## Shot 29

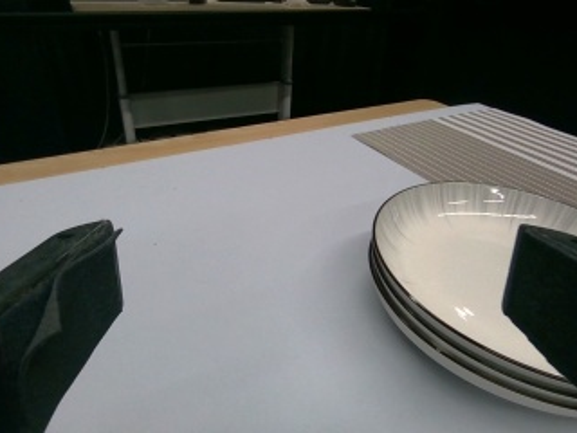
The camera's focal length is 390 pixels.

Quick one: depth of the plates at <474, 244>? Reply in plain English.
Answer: 31.1cm from the camera.
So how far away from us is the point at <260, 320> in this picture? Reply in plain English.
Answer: I'd say 24.7cm.
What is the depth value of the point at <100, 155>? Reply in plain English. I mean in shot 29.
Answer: 44.9cm from the camera.
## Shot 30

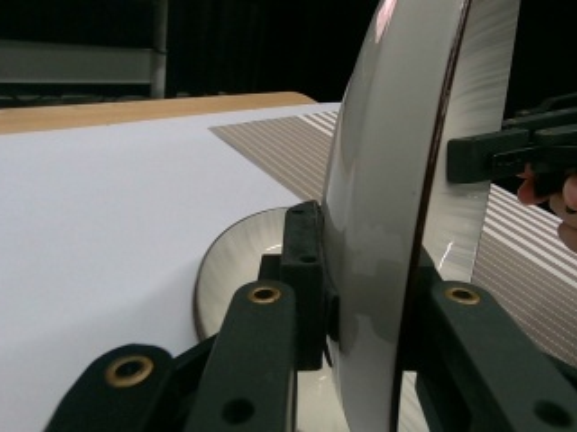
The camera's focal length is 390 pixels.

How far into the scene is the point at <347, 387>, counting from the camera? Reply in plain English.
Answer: It's 7.9cm away.
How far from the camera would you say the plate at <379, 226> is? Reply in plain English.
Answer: I'd estimate 6.9cm.
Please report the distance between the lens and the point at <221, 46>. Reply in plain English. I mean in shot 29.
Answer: The point at <221, 46> sits about 163.3cm away.
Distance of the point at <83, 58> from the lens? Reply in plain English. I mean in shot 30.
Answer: The depth is 151.6cm.
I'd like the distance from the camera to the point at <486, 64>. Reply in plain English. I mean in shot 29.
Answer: Looks like 105.4cm.
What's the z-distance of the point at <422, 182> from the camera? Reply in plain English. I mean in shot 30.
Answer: About 6.6cm.
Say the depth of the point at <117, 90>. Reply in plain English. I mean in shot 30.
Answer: It's 165.8cm away.
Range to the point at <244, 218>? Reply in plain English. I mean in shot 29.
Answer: The depth is 34.2cm.
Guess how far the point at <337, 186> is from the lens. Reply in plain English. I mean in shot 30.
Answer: Approximately 8.1cm.
